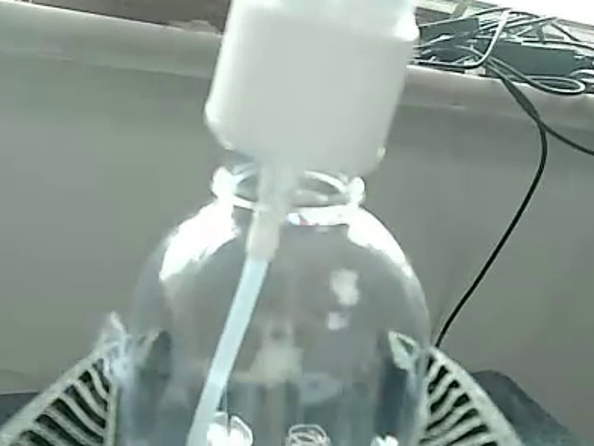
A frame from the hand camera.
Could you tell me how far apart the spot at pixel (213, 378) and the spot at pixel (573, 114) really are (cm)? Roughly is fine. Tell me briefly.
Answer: Roughly 53 cm.
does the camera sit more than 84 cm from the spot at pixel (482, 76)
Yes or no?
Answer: no
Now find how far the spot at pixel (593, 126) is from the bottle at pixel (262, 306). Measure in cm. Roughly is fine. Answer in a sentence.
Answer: The distance is about 55 cm.
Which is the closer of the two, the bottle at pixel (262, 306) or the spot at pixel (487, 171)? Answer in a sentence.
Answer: The bottle at pixel (262, 306) is the nearer one.
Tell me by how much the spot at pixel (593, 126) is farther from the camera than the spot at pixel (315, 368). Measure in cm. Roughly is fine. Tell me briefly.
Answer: Estimated 48 cm.
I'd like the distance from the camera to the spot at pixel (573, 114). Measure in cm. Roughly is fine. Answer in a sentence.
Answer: That's 56 cm.
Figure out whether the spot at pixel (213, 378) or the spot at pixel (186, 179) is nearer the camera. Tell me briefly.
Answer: Should be the spot at pixel (213, 378).
